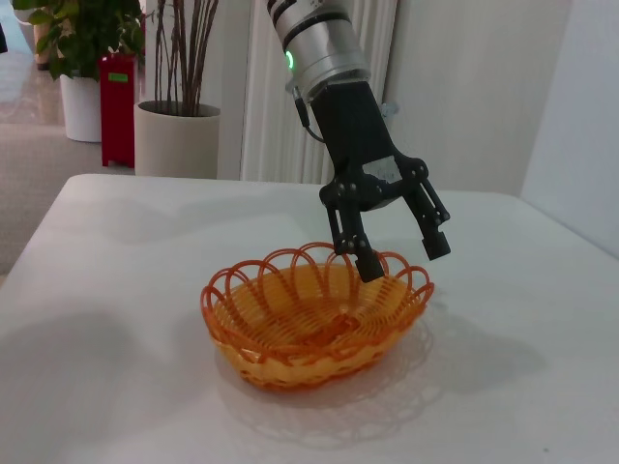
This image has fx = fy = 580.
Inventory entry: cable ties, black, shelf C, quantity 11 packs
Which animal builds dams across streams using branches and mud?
The beaver builds dams from branches and mud.
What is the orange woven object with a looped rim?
A basket
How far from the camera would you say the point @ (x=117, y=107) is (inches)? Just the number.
125.2
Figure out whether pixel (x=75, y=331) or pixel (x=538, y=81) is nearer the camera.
pixel (x=75, y=331)
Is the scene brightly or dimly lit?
The scene is brightly lit.
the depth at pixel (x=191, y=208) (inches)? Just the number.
25.5
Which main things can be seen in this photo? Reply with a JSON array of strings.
["robot arm with gripper", "orange basket", "white table", "potted plants", "red box-like object", "curtain"]
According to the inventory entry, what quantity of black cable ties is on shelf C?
11 packs
